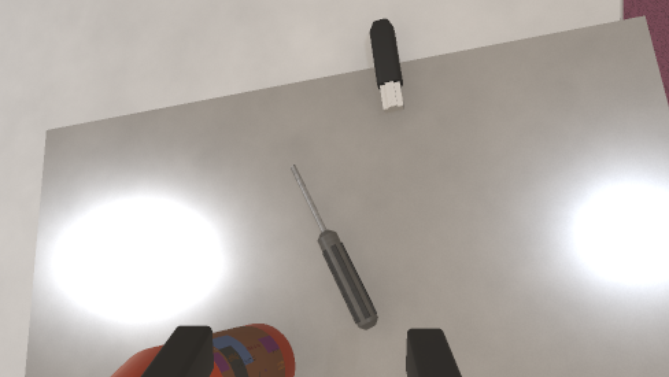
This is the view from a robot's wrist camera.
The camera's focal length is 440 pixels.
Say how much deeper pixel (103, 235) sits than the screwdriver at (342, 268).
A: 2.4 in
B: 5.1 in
A

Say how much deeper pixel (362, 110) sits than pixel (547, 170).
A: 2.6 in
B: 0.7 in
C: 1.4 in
C

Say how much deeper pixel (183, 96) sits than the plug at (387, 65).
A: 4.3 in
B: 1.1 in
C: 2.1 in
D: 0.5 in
C

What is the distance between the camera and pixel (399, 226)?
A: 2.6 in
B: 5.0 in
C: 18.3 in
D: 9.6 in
D

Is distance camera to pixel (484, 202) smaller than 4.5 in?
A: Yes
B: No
B

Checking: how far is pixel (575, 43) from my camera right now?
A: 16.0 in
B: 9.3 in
B

